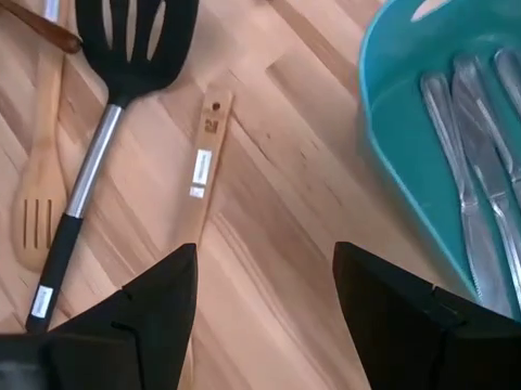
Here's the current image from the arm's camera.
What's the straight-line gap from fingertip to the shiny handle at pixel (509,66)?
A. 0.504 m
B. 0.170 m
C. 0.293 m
C.
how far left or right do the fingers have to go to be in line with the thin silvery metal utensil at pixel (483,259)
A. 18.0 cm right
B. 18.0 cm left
A.
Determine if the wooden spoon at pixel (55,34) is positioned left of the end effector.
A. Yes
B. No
A.
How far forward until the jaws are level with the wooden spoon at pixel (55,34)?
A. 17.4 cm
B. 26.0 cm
B.
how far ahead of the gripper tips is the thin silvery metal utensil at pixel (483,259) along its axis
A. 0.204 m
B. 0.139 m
B.
